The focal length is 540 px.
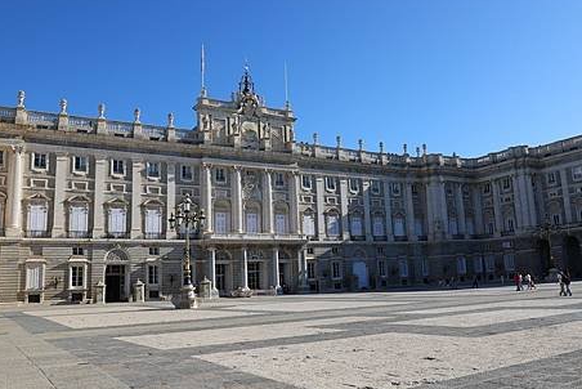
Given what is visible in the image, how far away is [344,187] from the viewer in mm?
63280

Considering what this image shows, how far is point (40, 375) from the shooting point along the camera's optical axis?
29.2 ft

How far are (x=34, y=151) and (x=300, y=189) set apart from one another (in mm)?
26799

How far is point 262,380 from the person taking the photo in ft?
25.5

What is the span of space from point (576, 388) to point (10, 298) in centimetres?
4647

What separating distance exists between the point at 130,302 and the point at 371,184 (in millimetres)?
31491

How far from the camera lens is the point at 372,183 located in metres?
65.5

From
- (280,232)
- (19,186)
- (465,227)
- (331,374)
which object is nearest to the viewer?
(331,374)

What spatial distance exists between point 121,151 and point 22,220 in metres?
10.3

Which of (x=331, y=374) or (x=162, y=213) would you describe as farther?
(x=162, y=213)

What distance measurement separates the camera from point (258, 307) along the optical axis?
29612mm

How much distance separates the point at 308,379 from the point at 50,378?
13.4 ft

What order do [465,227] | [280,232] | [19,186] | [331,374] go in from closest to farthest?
[331,374]
[19,186]
[280,232]
[465,227]

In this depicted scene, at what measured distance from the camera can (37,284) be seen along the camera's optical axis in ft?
150

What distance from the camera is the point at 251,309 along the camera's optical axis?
89.1ft

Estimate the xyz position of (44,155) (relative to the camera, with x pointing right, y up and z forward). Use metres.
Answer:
(-21.35, 3.43, 47.77)

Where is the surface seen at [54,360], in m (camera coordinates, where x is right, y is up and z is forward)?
(-4.57, -3.21, 10.75)

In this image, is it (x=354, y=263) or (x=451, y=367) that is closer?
(x=451, y=367)

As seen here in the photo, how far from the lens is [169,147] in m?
53.0

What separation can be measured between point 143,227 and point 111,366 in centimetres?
4307

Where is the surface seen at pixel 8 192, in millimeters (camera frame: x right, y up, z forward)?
(-23211, 177, 45523)

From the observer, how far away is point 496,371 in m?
7.58

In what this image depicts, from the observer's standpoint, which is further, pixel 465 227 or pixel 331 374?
pixel 465 227
